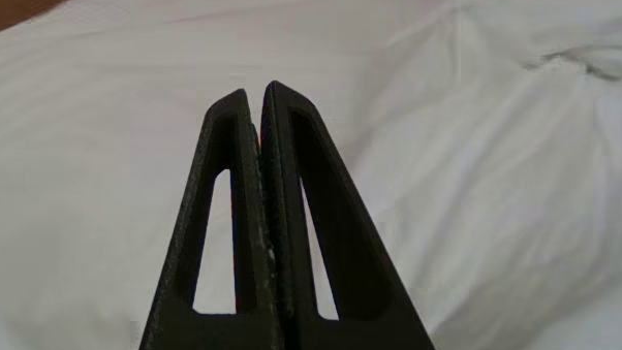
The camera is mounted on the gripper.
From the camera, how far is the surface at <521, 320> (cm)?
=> 47.4 centimeters
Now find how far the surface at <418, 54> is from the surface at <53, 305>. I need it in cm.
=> 36.3 centimeters
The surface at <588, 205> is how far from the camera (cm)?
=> 50.9 centimeters
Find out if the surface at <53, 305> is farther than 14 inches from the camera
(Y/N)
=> Y
